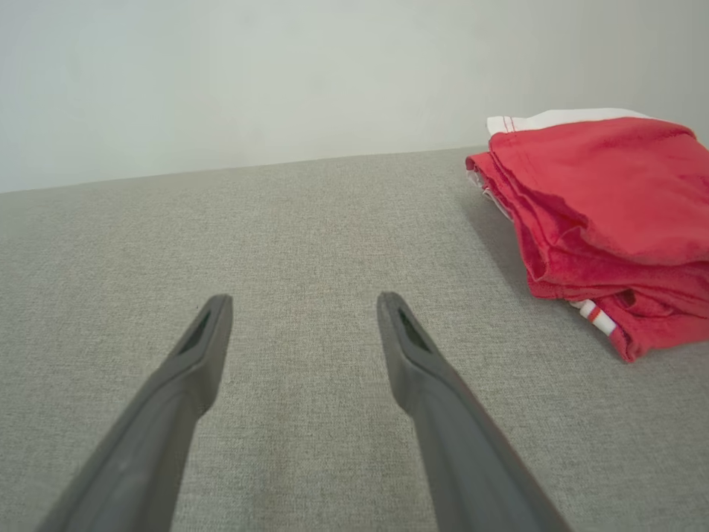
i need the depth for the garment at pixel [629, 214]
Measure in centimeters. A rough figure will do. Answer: 21
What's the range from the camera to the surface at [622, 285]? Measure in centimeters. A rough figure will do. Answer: 20
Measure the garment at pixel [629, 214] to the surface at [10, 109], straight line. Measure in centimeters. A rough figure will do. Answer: 85
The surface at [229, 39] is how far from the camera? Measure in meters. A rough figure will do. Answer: 0.54
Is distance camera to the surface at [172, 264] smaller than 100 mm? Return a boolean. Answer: false
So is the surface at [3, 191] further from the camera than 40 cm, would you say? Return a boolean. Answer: true
